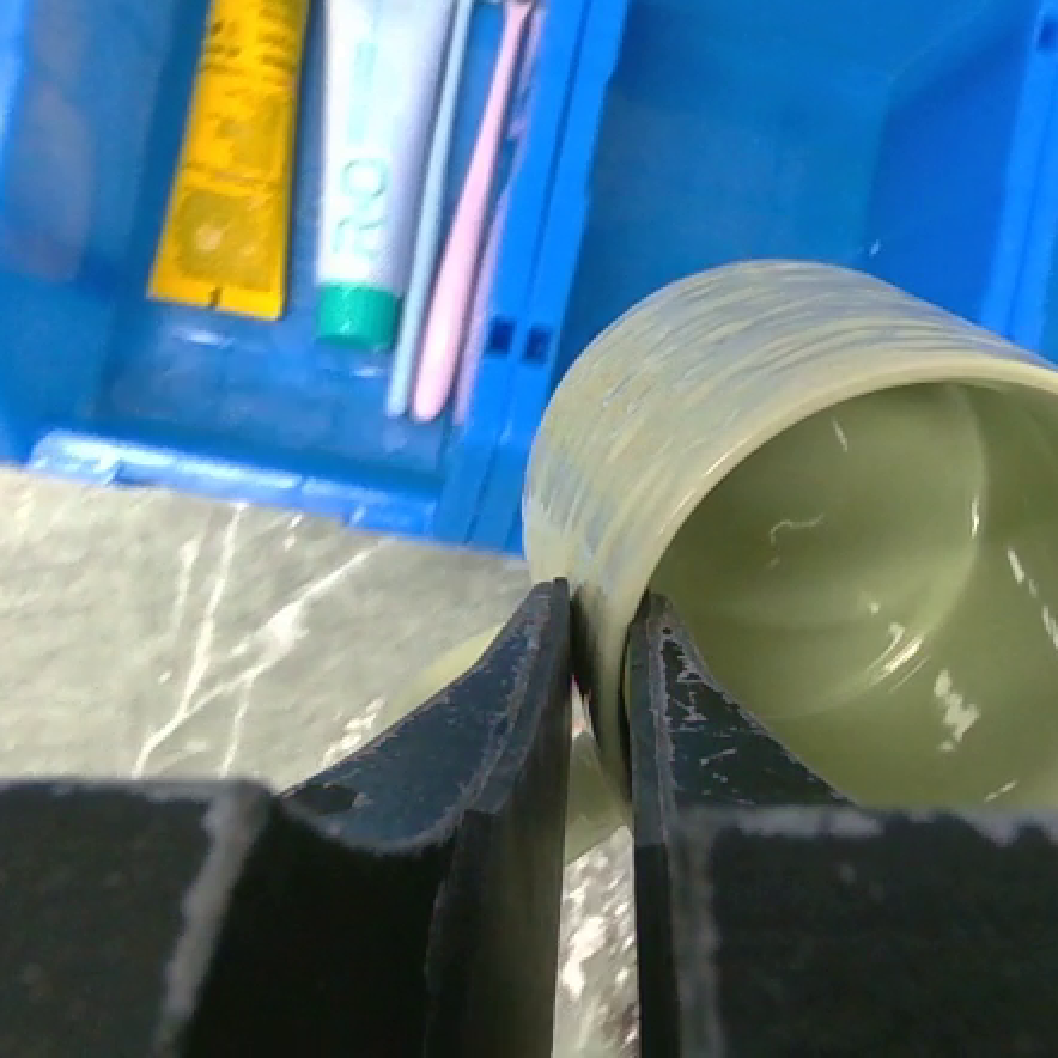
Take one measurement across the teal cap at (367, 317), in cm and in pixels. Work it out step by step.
Real size ≈ 2.6 cm
Edges: (319, 317), (396, 317)
Apparent size = 396 - 319 = 77 px
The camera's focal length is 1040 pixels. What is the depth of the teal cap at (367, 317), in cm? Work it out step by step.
Depth = focal length · real size / apparent size = 1040 · 2.6 / 77 = 35.1 cm
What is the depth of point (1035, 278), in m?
0.335
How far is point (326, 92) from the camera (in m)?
0.372
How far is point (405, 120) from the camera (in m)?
0.373
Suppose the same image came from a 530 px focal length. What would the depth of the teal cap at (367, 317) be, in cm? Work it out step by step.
Depth = focal length · real size / apparent size = 530 · 2.6 / 77 = 17.9 cm
